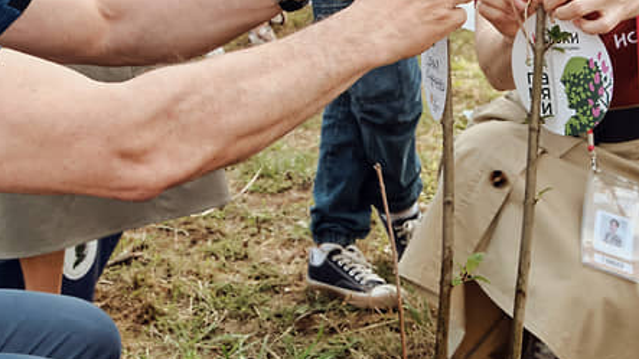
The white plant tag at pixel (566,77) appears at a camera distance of 126.2 cm.
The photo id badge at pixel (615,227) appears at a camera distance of 148.2 cm.
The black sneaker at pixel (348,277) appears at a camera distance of 189.9 cm.
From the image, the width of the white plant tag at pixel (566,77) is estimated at 9.8 cm.
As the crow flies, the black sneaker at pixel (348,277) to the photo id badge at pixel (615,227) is 52.2 cm.
